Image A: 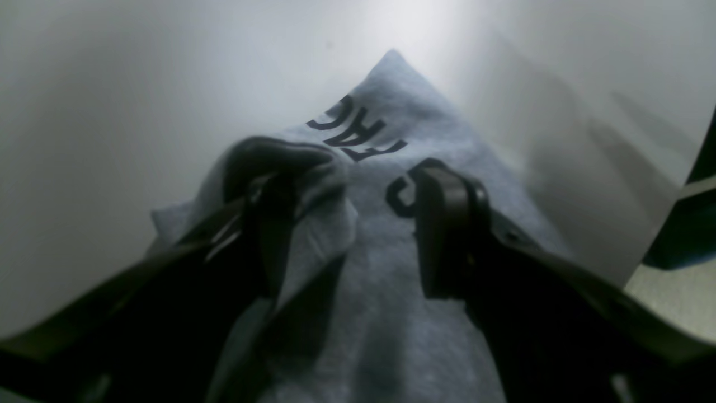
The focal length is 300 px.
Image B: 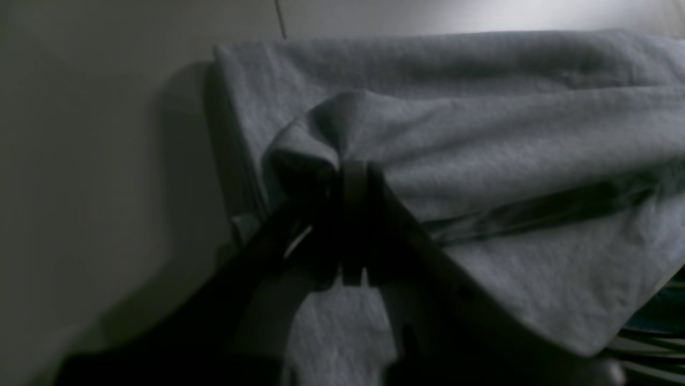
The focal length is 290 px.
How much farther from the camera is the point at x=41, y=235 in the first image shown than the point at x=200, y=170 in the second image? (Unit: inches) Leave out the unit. 2.6
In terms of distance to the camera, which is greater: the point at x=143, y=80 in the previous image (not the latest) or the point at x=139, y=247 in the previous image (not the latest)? point at x=143, y=80 in the previous image (not the latest)
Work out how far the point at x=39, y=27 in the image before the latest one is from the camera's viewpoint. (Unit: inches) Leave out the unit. 8.8
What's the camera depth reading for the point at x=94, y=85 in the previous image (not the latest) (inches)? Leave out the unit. 8.4
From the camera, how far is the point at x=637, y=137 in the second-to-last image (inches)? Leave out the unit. 8.8
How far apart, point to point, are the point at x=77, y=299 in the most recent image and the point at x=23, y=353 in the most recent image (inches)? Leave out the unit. 0.9
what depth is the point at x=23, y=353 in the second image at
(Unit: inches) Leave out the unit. 3.8
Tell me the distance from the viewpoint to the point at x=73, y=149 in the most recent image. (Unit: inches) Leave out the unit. 4.1
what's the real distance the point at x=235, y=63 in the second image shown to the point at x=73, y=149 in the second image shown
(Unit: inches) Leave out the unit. 2.6
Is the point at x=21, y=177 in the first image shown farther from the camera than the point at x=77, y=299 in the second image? yes
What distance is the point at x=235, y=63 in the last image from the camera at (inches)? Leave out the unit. 4.7
